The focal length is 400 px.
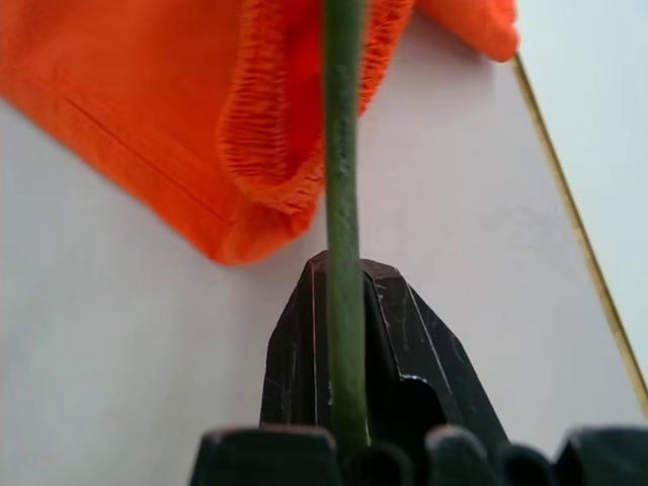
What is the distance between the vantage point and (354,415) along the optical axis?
5.8 centimetres

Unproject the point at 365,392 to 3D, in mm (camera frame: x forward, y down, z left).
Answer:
(61, 23, -7)

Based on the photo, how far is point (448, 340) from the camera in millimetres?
65

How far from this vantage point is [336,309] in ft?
0.217

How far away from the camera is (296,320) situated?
0.224ft

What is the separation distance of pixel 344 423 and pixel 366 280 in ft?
0.080

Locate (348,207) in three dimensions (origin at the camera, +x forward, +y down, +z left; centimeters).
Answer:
(7.0, -0.6, -0.5)

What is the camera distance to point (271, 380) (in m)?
0.062

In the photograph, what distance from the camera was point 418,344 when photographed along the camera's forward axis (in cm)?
6.3

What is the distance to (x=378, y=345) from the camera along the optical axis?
64 millimetres

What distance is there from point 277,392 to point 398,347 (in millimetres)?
20

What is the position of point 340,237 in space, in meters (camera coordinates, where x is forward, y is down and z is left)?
(0.070, -0.001, -0.004)

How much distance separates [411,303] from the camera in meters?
0.069

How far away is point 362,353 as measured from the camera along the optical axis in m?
0.064
